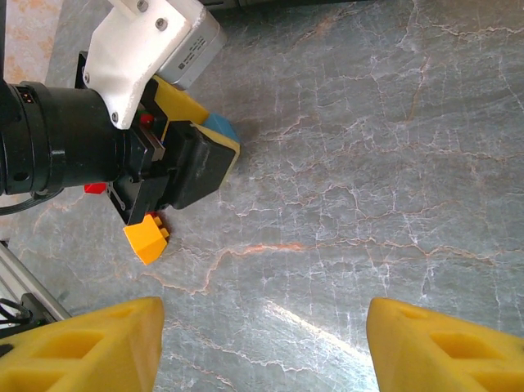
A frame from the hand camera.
Tell me whether the orange lego at pixel (146, 239) sits left of the fingers. Answer: Yes.
Forward gap along the gripper's pointing direction between gripper tips and the orange lego at pixel (146, 239)? Reply in plain English. Answer: Estimated 183 mm.
